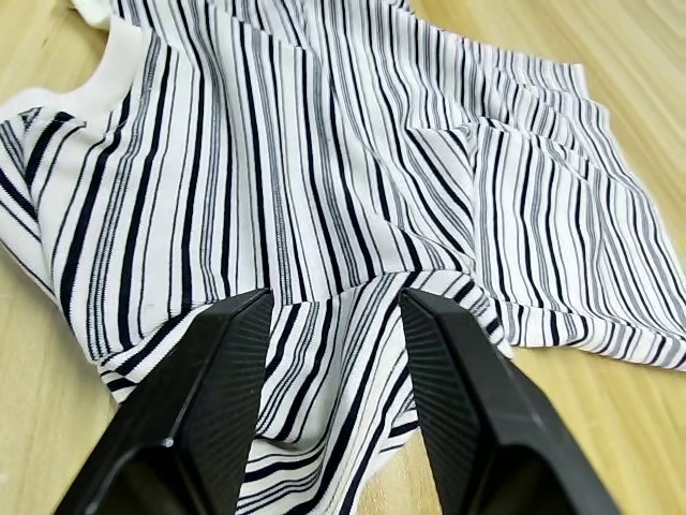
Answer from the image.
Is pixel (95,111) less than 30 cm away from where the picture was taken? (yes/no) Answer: yes
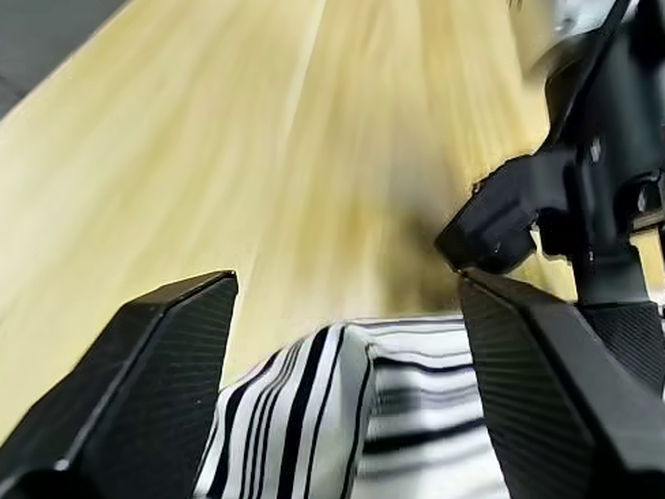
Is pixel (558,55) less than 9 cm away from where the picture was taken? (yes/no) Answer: no
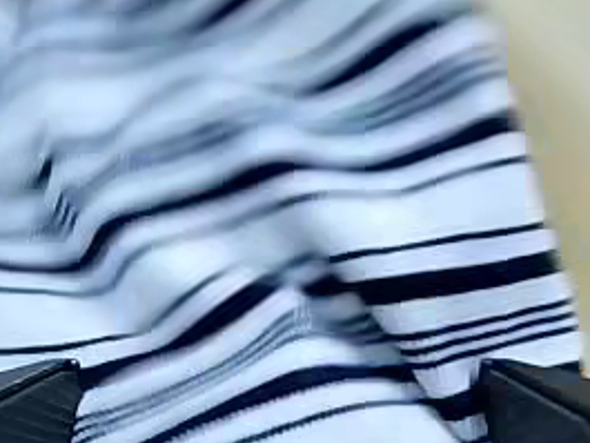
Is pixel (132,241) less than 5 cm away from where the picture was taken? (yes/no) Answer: no
